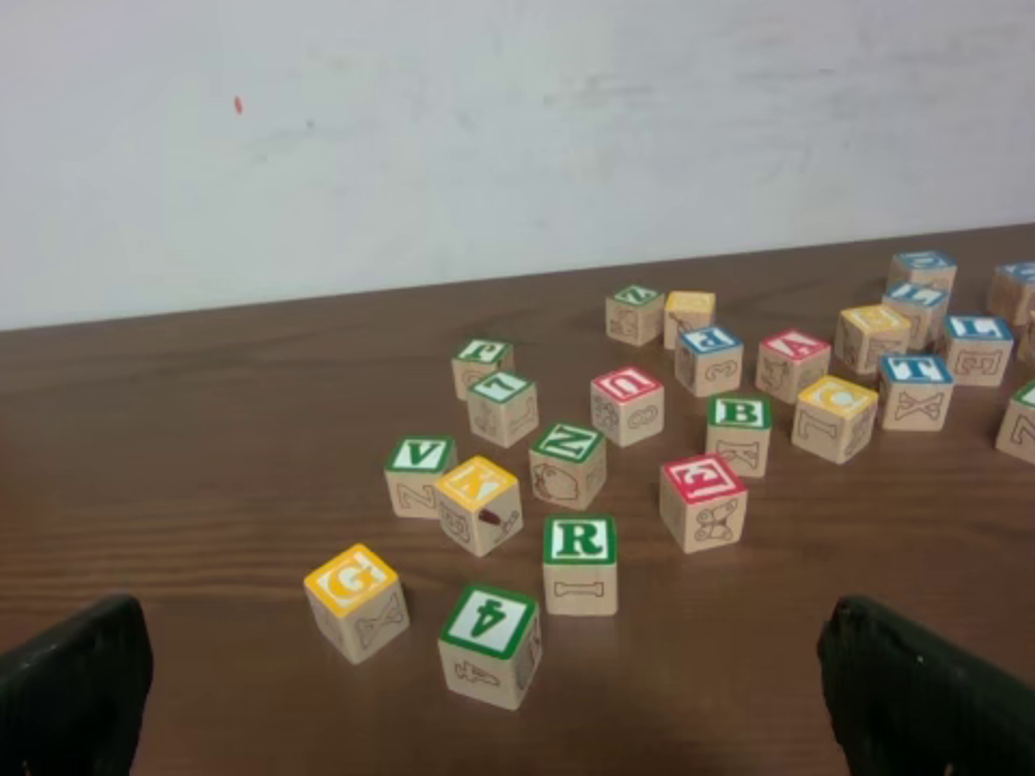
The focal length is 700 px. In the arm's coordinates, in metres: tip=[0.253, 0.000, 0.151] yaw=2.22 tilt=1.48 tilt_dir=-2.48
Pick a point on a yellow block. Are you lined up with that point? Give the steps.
Yellow block: at (842, 397)
Going straight down, the gripper lands: below the image
Error right in the image ≈ 0.171 m
Error up in the image ≈ 0.240 m
Image right, in the arm's axes = (cos(yaw), sin(yaw)) = (cos(2.22), sin(2.22)) = (-0.605, 0.797)
Image up, in the arm's axes = (-sin(yaw), cos(yaw)) = (-0.797, -0.605)
Move = error right × image right + error up × image up = 0.171 × (-0.605, 0.797) + 0.240 × (-0.797, -0.605) = (-0.295, -0.009) m
Target = tip + move = (0.253, 0.000) + (-0.295, -0.009) = (-0.042, -0.009) m
Distance to move = √((-0.295)² + (-0.009)²) = 0.295 m
Lined up (within 0.02 m)? 0.295 ≥ 0.02, so no
